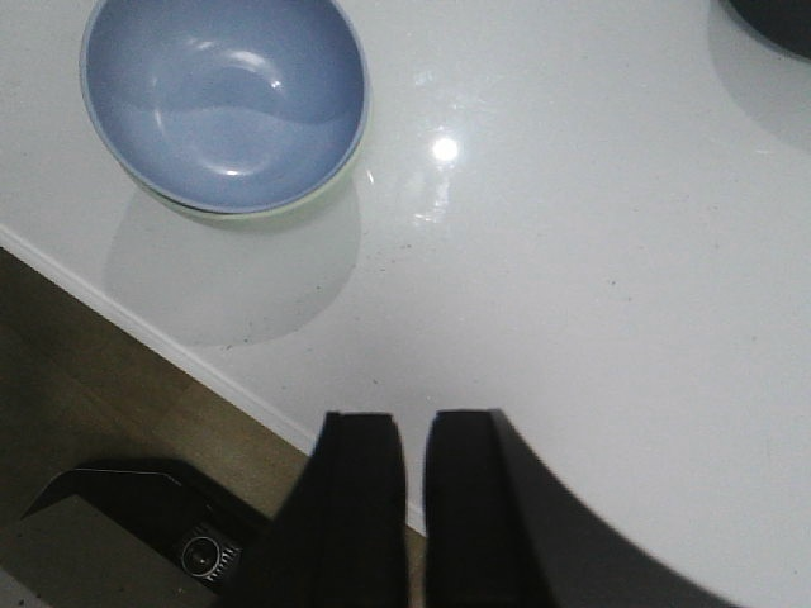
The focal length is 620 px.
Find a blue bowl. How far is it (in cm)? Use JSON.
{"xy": [229, 101], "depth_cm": 35.9}
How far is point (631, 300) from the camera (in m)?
0.354
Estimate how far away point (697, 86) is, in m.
0.406
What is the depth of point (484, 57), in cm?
41.0
